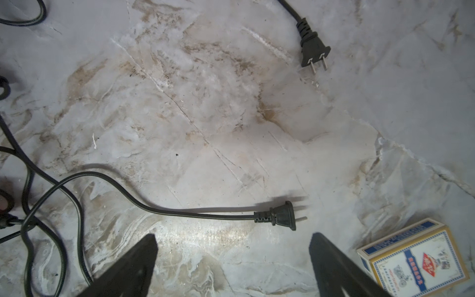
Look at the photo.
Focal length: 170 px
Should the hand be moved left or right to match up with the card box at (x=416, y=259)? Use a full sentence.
Compared with the jaws, the card box at (x=416, y=259) is off to the right.

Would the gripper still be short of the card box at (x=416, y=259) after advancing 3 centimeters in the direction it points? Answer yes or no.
Yes

